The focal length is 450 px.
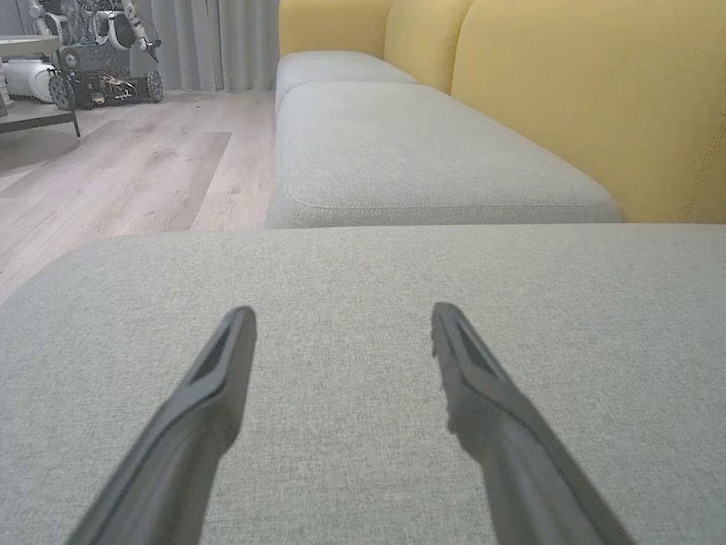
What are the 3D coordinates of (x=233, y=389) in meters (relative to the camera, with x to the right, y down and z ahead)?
(-0.024, 0.022, 0.082)

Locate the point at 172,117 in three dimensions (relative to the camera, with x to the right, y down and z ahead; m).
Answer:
(-1.134, -0.923, 2.601)

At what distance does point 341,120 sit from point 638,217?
2.003 feet

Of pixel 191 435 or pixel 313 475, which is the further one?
pixel 313 475

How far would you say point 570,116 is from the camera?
918 millimetres

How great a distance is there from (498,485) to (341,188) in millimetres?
624

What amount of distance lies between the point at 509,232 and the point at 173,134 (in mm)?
2168

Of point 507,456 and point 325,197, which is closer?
point 507,456

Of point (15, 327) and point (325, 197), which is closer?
point (15, 327)

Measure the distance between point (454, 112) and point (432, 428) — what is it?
1.02 metres

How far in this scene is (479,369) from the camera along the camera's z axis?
0.277ft

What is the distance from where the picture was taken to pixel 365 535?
202 millimetres

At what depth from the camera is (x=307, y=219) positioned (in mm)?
649

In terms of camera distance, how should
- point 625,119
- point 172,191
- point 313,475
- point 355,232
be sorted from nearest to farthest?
1. point 313,475
2. point 355,232
3. point 625,119
4. point 172,191

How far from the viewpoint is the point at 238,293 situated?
359mm

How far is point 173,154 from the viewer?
194.8cm

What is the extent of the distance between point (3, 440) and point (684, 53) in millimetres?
899

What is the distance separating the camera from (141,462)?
64mm

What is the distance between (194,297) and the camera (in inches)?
13.97

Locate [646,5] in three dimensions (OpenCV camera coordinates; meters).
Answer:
(0.465, -0.439, 0.742)

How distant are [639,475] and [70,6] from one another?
3.88 meters

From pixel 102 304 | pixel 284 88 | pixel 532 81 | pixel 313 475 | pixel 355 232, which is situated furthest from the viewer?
pixel 284 88

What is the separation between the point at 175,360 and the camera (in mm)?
290
